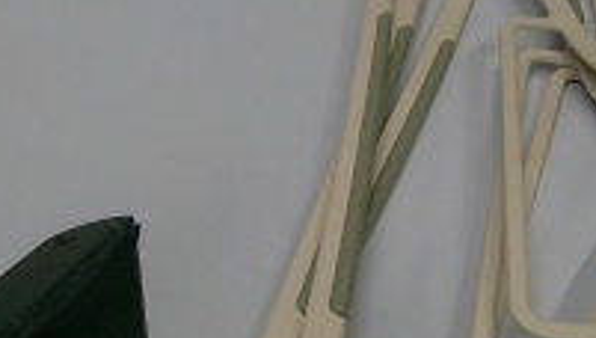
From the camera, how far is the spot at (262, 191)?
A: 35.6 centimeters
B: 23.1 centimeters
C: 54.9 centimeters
B
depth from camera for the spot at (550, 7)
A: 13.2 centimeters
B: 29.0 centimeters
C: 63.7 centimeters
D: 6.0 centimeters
B
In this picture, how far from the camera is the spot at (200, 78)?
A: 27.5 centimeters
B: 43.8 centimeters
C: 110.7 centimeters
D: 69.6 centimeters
A
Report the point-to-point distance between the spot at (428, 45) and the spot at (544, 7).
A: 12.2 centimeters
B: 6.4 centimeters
B
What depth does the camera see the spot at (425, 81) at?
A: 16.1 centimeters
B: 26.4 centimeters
B
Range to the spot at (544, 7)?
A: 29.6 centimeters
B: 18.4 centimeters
A
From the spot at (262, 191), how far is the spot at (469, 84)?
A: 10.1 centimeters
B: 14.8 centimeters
A
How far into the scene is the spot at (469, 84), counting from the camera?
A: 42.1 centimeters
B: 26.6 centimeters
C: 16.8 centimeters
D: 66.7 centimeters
B
